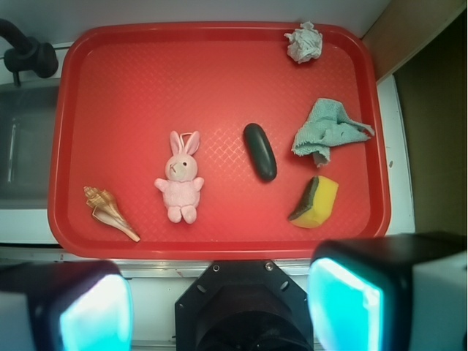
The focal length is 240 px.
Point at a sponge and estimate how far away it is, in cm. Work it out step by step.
Position in the image: (316, 202)
Edge pixels: (303, 227), (330, 179)
Apparent size = sqrt((330 - 303)^2 + (227 - 179)^2) = 55 px
Physical size ≈ 6.3 cm
Distance = focal length * physical size / apparent size = 240 * 6.3 / 55 = 27.5 cm
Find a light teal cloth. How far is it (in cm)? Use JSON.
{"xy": [329, 131], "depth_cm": 26.6}
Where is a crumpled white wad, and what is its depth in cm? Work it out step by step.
Position in the image: (304, 42)
Edge pixels: (287, 47), (322, 37)
Apparent size = sqrt((322 - 287)^2 + (47 - 37)^2) = 36 px
Physical size ≈ 4.5 cm
Distance = focal length * physical size / apparent size = 240 * 4.5 / 36 = 30.0 cm
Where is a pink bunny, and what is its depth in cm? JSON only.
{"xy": [181, 180], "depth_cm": 26.0}
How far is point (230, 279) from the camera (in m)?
0.262
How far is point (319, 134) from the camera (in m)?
0.271
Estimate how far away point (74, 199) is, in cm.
28.7
